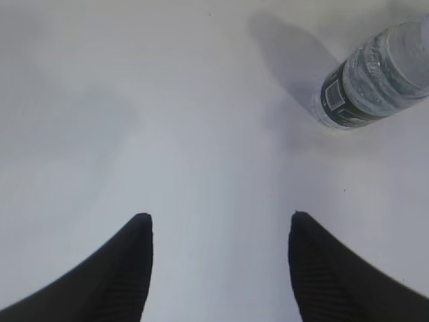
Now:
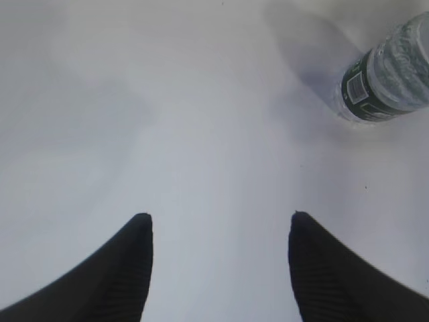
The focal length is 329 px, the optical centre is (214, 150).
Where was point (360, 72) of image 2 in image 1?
[337, 80]
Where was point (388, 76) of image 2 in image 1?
[362, 83]
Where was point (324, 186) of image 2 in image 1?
[306, 190]
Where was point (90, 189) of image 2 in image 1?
[78, 194]
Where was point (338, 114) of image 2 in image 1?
[318, 120]
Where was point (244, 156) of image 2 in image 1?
[230, 161]
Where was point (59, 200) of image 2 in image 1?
[47, 204]
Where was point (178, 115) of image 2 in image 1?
[166, 121]
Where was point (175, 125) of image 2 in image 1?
[162, 131]
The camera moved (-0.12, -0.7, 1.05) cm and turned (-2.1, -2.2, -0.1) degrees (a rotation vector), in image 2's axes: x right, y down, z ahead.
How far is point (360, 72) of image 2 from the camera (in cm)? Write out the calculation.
In image 1: (337, 80)
Lens distortion: small
With the camera's turn undone = (337, 80) rotated by (2.1, 2.2, 0.1) degrees = (353, 66)
Disparity in x = 353 - 360 = -7 px, too small to triangulate
Depth by eye ≈ 25.8 cm
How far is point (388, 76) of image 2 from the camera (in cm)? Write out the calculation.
In image 1: (362, 83)
Lens distortion: small
With the camera's turn undone = (362, 83) rotated by (2.1, 2.2, 0.1) degrees = (379, 69)
Disparity in x = 379 - 388 = -9 px, too small to triangulate
Depth by eye ≈ 22.5 cm
